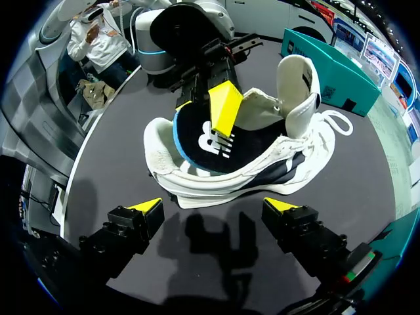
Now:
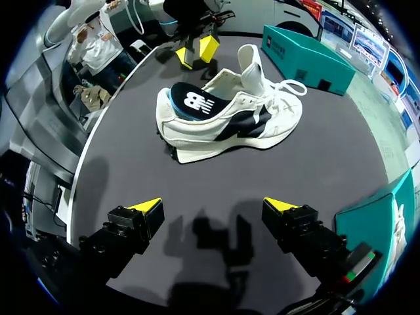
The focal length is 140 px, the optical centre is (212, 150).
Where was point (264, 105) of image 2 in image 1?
[302, 149]
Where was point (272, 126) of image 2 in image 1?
[304, 172]
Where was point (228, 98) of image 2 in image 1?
[252, 127]
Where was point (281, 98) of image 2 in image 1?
[319, 132]
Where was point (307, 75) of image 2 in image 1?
[334, 93]
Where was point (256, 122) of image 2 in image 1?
[288, 170]
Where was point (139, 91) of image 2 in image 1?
[138, 97]
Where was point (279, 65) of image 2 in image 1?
hidden
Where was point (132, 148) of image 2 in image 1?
[124, 176]
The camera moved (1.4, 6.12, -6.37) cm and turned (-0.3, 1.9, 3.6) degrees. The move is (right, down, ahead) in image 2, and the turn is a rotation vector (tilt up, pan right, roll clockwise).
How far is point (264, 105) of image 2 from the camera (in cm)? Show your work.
Match in image 1: (302, 149)
Lens distortion: too large to triangulate
Depth by eye ≈ 20.1 cm
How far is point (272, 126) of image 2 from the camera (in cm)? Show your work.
Match in image 1: (304, 172)
Lens distortion: too large to triangulate
Depth by eye ≈ 22.1 cm
